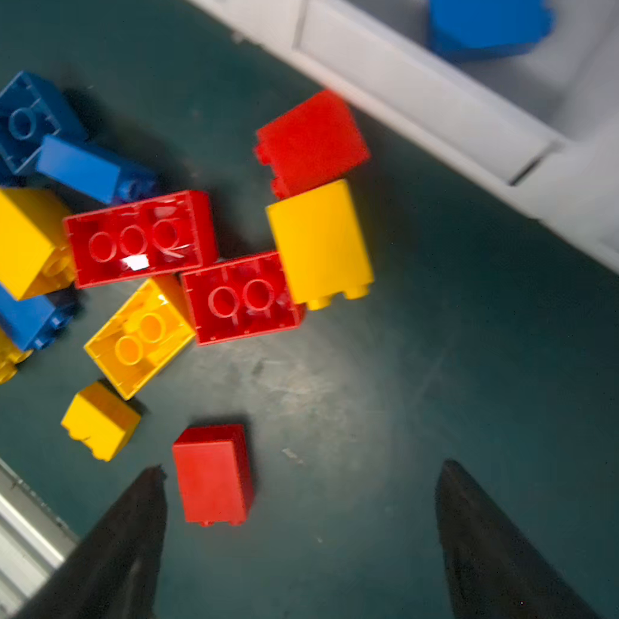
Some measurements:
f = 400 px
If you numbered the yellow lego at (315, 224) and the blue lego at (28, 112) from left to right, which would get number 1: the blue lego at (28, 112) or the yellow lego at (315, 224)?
The blue lego.
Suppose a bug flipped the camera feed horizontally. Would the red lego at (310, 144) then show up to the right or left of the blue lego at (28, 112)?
Left.
